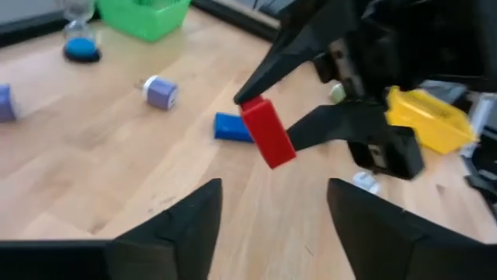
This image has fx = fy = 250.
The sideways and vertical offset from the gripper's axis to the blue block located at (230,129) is 36 millimetres to the left and 37 millimetres down.
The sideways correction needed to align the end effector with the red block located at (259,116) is 6 millimetres to the left.
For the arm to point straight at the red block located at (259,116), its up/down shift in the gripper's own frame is 26 millimetres up.
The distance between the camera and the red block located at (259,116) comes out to 121 millimetres.
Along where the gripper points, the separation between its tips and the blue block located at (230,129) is 206 millimetres.
